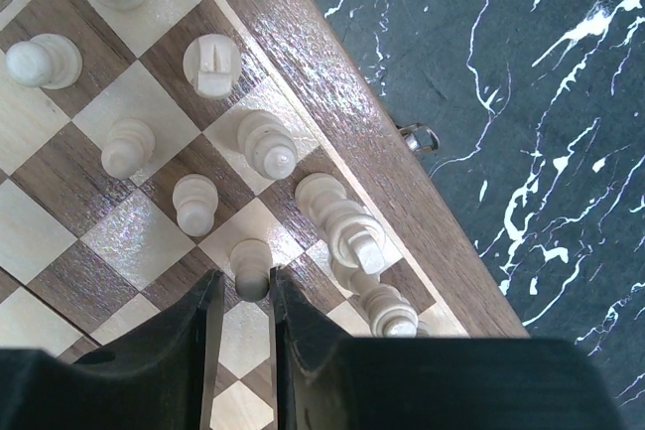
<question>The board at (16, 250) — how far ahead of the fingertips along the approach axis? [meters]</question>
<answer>Approximately 0.011 meters.</answer>
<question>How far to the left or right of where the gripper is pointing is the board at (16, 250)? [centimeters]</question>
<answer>Left 8.2 centimeters.</answer>
